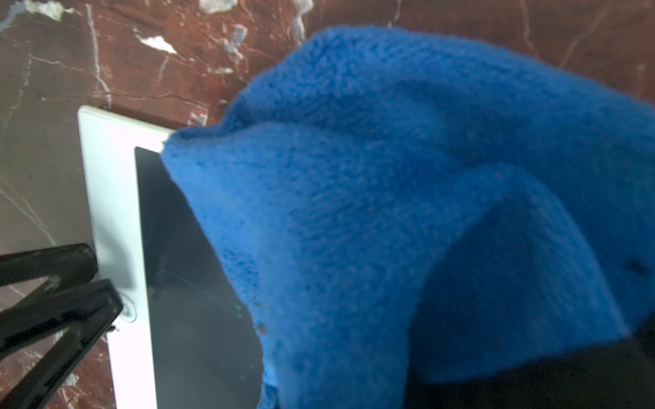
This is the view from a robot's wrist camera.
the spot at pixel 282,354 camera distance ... 0.07 m.
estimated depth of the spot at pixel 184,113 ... 0.11 m.
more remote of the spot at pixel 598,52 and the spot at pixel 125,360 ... The spot at pixel 125,360.
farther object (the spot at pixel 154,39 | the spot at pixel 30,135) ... The spot at pixel 30,135.
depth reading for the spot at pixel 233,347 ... 0.14 m.
